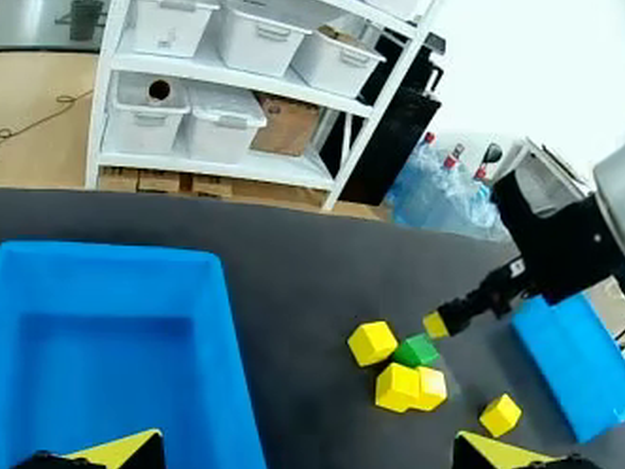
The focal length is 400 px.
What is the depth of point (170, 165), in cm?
145.7
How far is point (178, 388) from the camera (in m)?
0.28
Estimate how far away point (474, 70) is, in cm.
203.9
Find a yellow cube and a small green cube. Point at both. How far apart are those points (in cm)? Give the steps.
Yellow cube: at (371, 341), depth ≈ 36.4 cm
Small green cube: at (416, 350), depth ≈ 37.7 cm
Difference across the image ≈ 4.9 cm
Depth difference = 37.7 − 36.4 = 1.3 cm
Total distance = √(difference across the image² + depth difference²) = √(4.9² + 1.3²) = 5.1 cm
